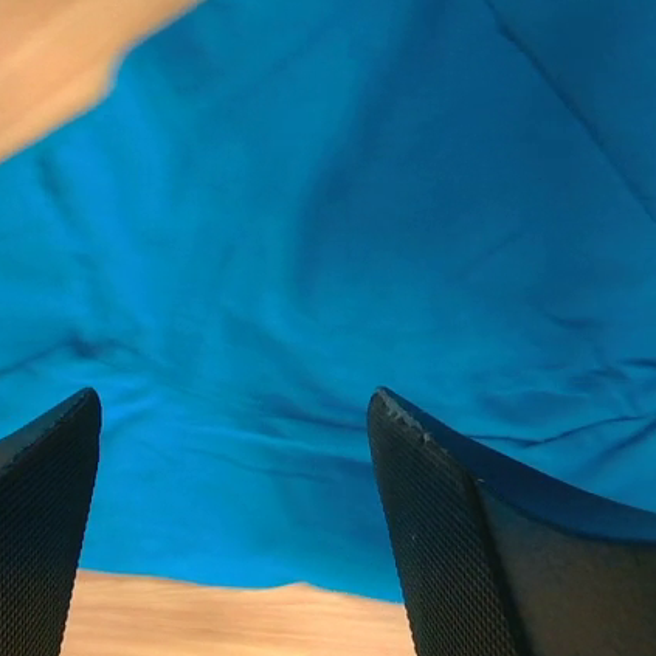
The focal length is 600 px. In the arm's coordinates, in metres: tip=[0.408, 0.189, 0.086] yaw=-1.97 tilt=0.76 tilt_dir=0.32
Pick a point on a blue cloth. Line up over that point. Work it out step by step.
Blue cloth: at (441, 180)
Going straight down, the gripper lands at: (332, 344)
Gap right in the image ≈ 0.030 m
Gap up in the image ≈ 0.054 m
Image right, in the arm's axes = (cos(yaw), sin(yaw)) = (cos(-1.97), sin(-1.97)) = (-0.389, -0.921)
Image up, in the arm's axes = (-sin(yaw), cos(yaw)) = (0.921, -0.389)
Move = gap right · image right + gap up · image up = 0.030 · (-0.389, -0.921) + 0.054 · (0.921, -0.389) = (0.038, -0.049) m
Target = tip + move = (0.408, 0.189) + (0.038, -0.049) = (0.446, 0.140) m
Length of the move = √(0.038² + (-0.049)²) = 0.062 m
Lined up already (within 0.02 m)? 0.062 ≥ 0.02, so no
